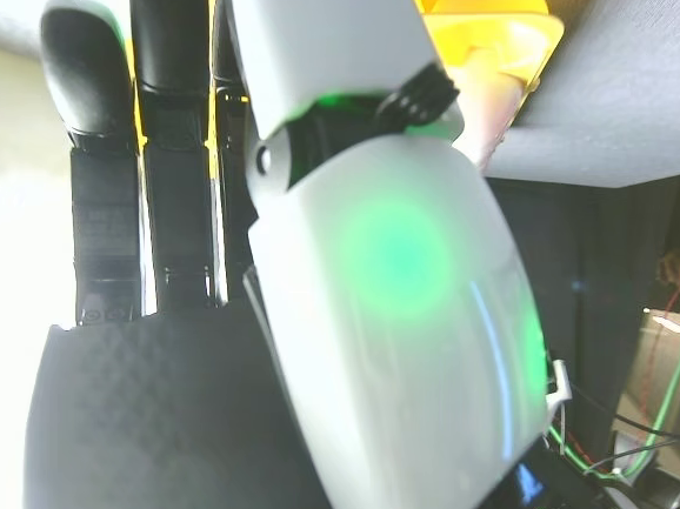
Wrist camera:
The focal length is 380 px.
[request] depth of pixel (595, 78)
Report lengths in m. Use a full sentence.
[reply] By my estimate, pixel (595, 78) is 0.219 m from the camera.
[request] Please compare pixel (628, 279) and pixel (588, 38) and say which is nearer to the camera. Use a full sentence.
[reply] In the depth comparison of pixel (628, 279) and pixel (588, 38), the closer one is pixel (588, 38).
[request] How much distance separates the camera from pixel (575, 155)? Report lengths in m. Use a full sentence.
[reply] Pixel (575, 155) is at a depth of 0.419 m.
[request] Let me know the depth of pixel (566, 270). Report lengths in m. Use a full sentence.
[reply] The photo places pixel (566, 270) at a depth of 0.826 m.
